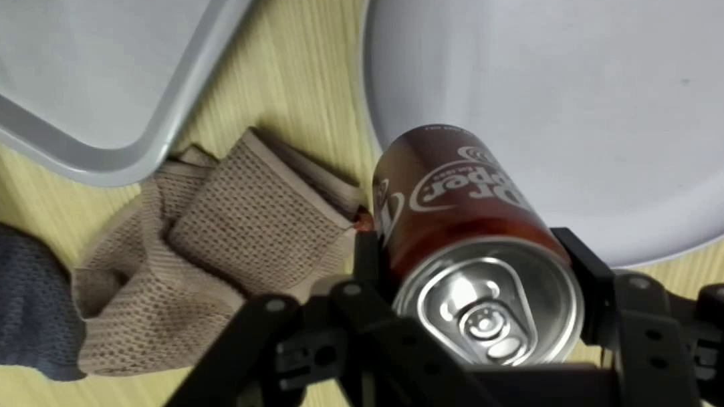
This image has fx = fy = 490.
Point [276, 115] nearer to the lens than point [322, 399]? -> yes
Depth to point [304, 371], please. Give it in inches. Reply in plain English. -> Close to 4.5 inches.
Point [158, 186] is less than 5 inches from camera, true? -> no
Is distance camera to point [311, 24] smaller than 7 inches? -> no
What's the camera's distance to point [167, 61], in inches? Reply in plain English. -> Estimated at 11.2 inches.
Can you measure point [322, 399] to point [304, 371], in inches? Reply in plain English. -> I'd say 13.8 inches.
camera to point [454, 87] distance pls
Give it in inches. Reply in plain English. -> 10.8 inches, roughly.
